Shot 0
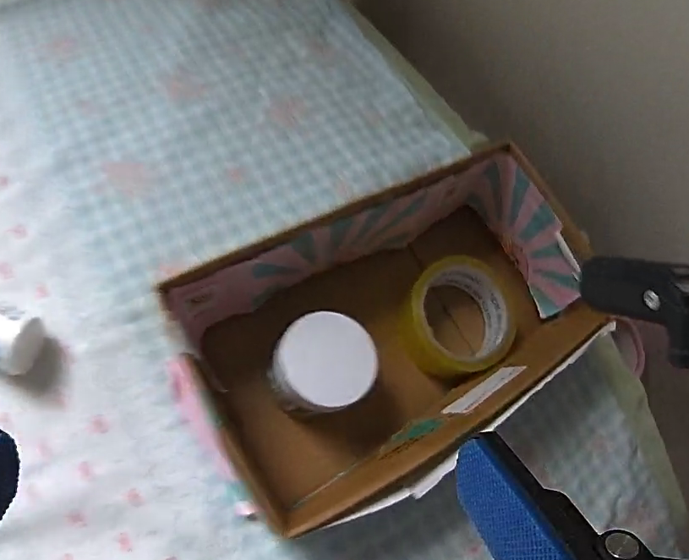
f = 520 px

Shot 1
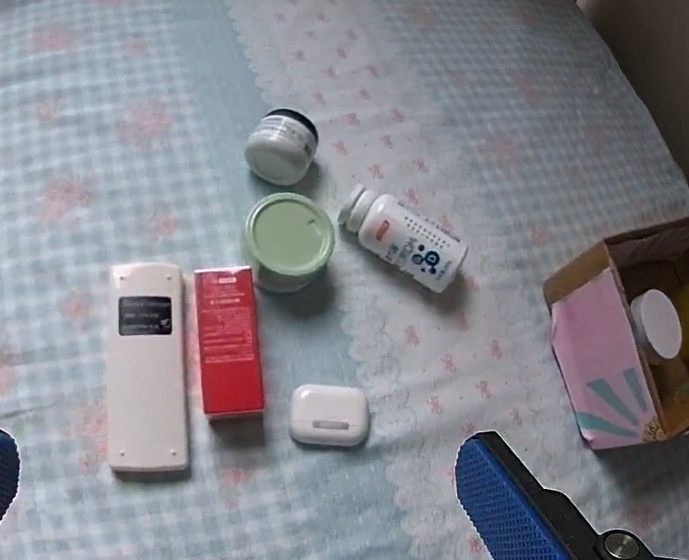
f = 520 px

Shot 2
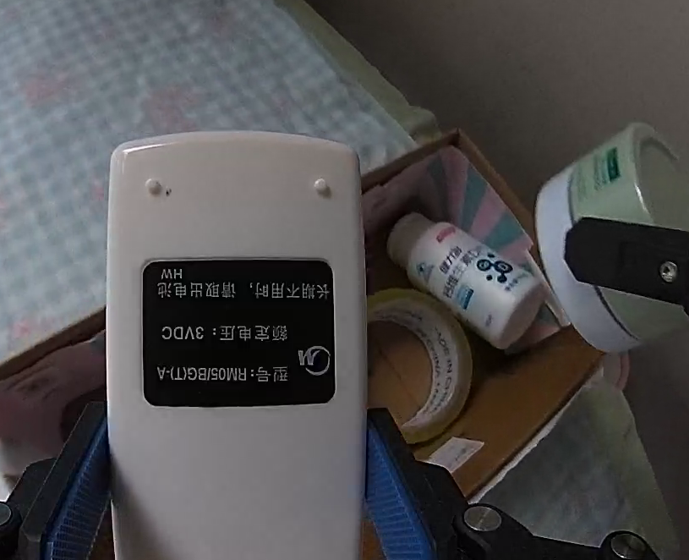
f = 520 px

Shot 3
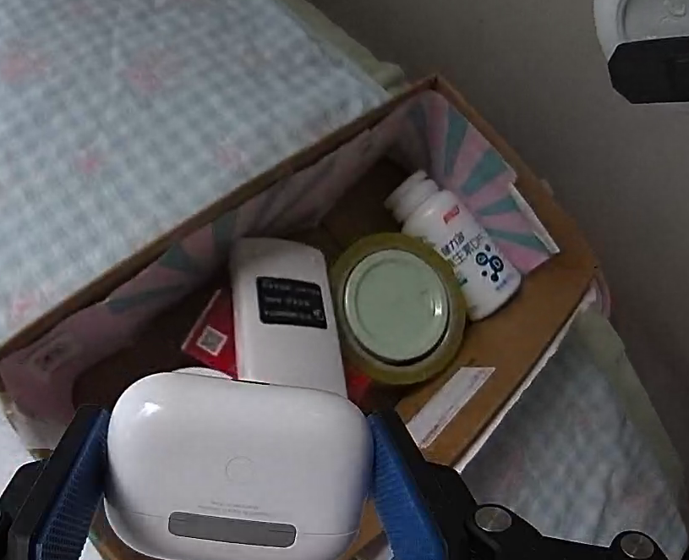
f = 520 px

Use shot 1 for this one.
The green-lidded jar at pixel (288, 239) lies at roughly 0.390m from the camera.
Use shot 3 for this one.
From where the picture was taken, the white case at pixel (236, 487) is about 0.094m away.
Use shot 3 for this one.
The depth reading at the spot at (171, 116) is 0.361m.
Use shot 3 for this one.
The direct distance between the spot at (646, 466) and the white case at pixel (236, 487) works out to 0.433m.
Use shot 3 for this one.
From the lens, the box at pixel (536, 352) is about 0.280m away.
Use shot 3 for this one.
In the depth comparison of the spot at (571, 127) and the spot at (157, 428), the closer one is the spot at (157, 428).
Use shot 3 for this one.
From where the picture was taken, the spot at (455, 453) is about 0.243m away.
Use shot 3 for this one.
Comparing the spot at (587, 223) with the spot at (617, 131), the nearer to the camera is the spot at (617, 131).
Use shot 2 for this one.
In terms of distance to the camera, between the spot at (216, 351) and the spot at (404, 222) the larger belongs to the spot at (404, 222).
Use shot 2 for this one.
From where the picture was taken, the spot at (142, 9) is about 0.405m away.
